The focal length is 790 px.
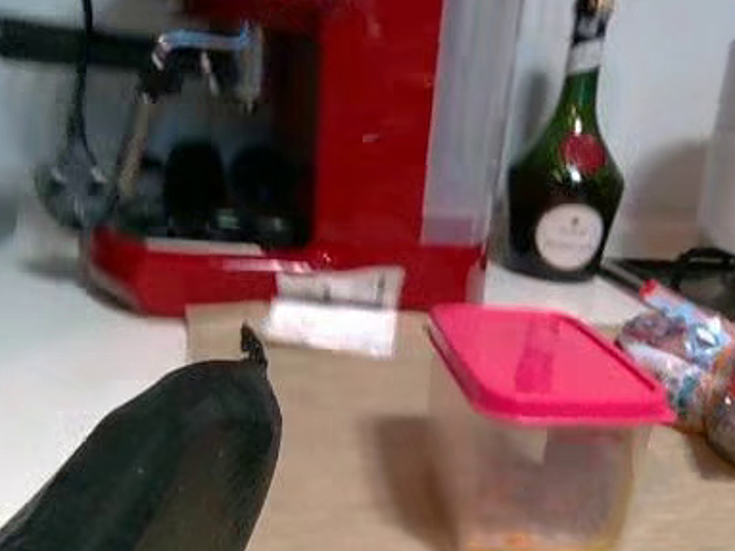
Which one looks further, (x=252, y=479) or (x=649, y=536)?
(x=649, y=536)

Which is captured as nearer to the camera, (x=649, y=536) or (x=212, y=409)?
(x=212, y=409)

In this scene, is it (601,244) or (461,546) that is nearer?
(461,546)

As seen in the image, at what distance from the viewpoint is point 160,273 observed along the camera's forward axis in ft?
1.490

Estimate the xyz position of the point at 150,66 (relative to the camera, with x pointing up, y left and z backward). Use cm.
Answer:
(11.5, 11.8, -45.3)

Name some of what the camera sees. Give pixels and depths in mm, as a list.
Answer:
- pink-lidded container (536, 436): 224 mm

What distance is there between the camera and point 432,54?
459mm

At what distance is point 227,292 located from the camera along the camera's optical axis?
1.517 feet

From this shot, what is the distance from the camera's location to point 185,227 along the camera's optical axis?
1.715ft

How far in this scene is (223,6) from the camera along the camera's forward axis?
452mm

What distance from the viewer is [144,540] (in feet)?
0.213

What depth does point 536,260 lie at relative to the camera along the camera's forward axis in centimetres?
63.0

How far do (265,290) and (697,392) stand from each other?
9.78 inches

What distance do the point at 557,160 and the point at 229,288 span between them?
296mm

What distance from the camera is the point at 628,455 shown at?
22.7 centimetres

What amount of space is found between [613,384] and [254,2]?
0.313 m

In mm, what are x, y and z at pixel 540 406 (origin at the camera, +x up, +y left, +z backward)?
(-38, -50, -218)

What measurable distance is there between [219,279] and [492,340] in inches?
9.19
